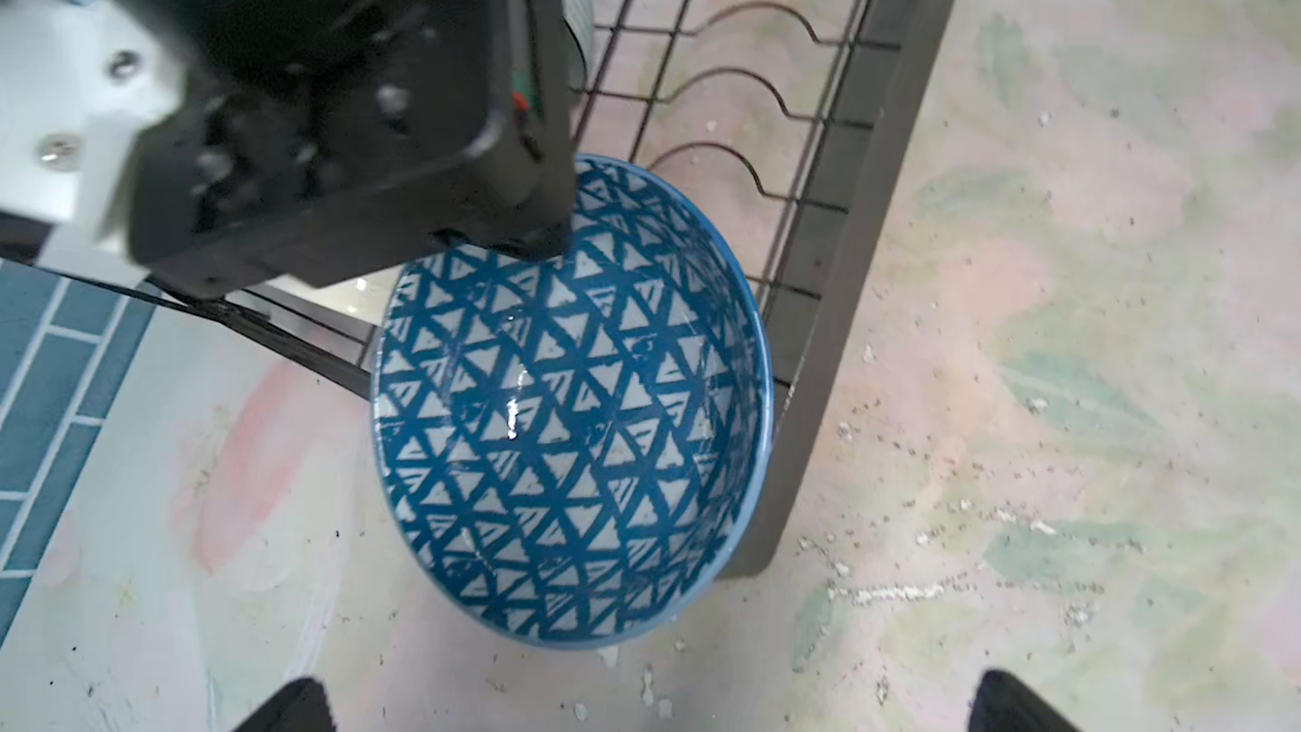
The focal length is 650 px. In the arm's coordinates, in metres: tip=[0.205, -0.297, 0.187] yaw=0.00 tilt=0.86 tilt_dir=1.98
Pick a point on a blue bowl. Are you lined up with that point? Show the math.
Blue bowl: at (574, 379)
Where the gripper would land if lowered vertically: (843, 586)
Gap right in the image ≈ -0.055 m
Gap up in the image ≈ 0.059 m
Image right, in the arm's axes = (cos(yaw), sin(yaw)) = (cos(0.00), sin(0.00)) = (1.000, 0.000)
Image up, in the arm's axes = (-sin(yaw), cos(yaw)) = (0.000, 1.000)
Move = gap right · image right + gap up · image up = -0.055 · (1.000, 0.000) + 0.059 · (0.000, 1.000) = (-0.055, 0.059) m
Goal = tip + move = (0.205, -0.297) + (-0.055, 0.059) = (0.150, -0.238) m
Distance to move = √((-0.055)² + 0.059²) = 0.081 m
Lined up (within 0.02 m)? 0.081 ≥ 0.02, so no
